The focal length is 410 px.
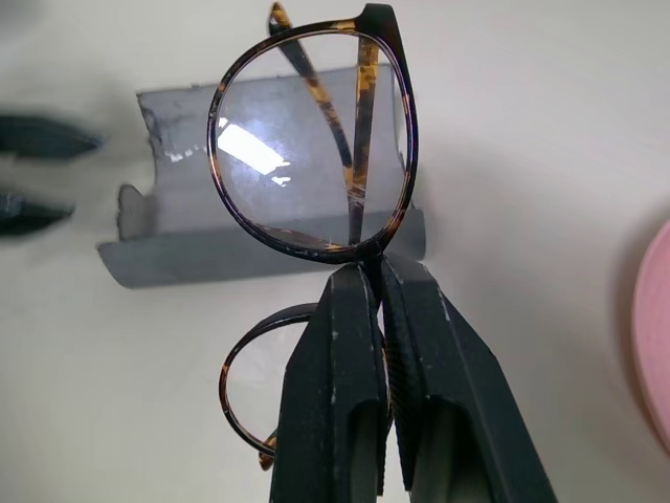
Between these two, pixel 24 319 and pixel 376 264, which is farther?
pixel 24 319

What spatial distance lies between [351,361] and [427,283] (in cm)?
2.4

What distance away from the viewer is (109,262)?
20.6 cm

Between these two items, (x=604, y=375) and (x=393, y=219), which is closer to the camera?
(x=393, y=219)

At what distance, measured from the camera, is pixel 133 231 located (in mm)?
238

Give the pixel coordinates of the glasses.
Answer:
[315, 137]

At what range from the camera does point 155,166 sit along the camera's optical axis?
0.841 ft

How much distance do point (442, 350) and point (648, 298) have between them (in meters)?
0.17

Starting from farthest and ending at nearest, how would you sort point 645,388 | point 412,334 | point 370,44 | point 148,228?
point 148,228 > point 645,388 > point 370,44 > point 412,334

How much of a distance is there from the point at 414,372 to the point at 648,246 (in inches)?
8.26

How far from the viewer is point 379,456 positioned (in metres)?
0.06

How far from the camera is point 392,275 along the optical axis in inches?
3.27

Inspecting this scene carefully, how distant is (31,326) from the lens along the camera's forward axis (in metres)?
0.22

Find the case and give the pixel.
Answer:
[263,253]

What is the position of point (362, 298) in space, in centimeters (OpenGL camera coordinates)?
(0.6, -0.8, -7.6)

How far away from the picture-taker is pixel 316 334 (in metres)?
0.07

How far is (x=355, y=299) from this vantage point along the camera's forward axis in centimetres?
7.5

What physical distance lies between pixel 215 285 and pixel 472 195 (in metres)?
0.15

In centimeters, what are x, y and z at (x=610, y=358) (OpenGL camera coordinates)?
(12.6, -4.9, -18.6)
